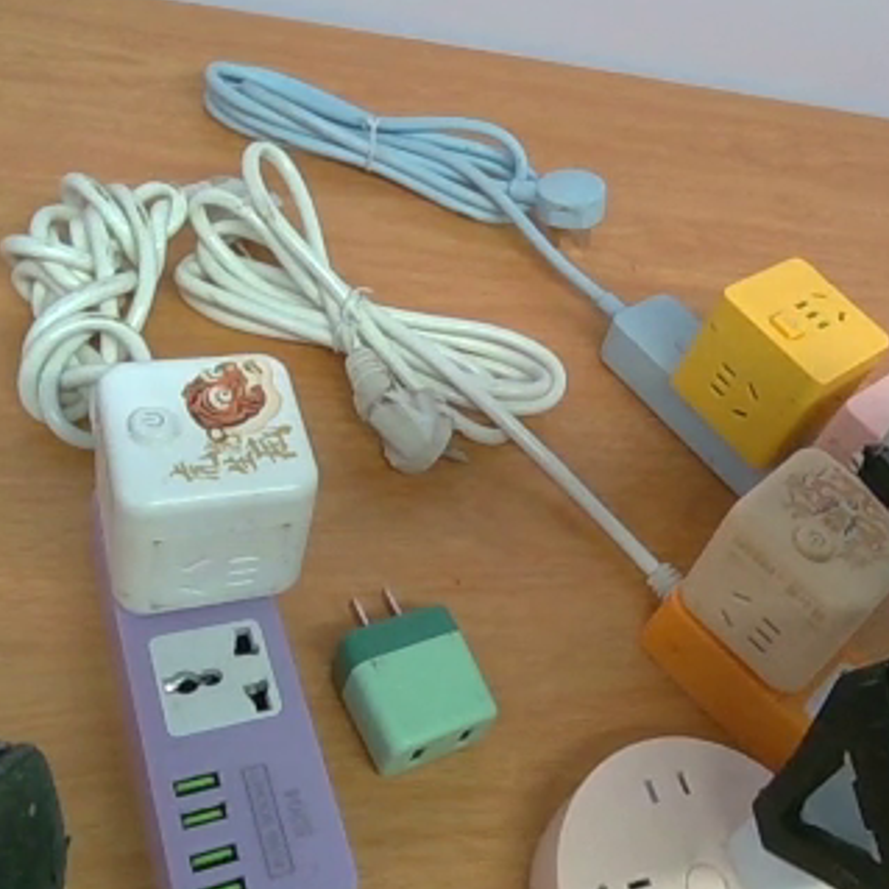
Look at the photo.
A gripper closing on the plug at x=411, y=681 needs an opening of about 4 cm.
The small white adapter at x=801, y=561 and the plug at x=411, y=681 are 13 cm apart.
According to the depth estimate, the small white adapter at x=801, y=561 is 36 cm from the camera.
